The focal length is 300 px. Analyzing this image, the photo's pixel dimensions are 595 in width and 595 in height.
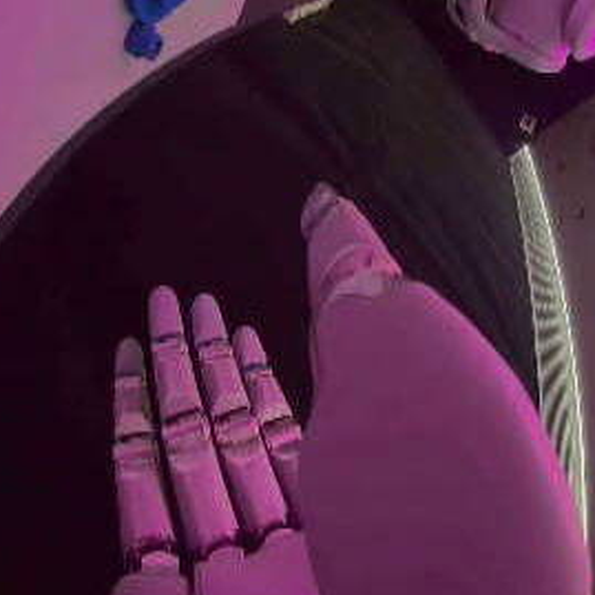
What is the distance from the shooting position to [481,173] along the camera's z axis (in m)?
1.583

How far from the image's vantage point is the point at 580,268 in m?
1.287

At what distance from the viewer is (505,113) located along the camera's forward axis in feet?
6.855

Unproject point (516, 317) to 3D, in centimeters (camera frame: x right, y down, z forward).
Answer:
(110.8, 5.1, 125.9)

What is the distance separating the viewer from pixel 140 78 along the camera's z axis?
210mm

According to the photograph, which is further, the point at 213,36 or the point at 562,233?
the point at 562,233

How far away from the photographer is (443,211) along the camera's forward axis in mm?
1140

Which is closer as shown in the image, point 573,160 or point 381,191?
point 381,191

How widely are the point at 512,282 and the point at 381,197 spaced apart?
100.4 cm

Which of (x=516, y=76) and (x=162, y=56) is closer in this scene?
(x=162, y=56)

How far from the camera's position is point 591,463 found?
0.821 metres

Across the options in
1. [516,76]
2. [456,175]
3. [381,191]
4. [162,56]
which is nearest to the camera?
[162,56]

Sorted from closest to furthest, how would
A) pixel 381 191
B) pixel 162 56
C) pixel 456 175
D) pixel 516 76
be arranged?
1. pixel 162 56
2. pixel 381 191
3. pixel 456 175
4. pixel 516 76

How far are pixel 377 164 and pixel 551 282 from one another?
1.367m

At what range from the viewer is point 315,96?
0.912m

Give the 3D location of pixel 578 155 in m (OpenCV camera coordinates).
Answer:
(2.087, -0.986, 1.576)

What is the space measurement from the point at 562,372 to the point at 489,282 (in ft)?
1.914

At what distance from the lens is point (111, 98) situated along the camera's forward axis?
191 millimetres

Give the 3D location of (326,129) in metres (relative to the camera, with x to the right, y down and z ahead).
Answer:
(0.078, -0.419, 0.885)

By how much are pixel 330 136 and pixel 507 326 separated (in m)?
1.049

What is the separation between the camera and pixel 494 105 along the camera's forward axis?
2.091 m

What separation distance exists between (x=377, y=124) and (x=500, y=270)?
878 mm

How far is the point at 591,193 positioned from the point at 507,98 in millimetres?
1066
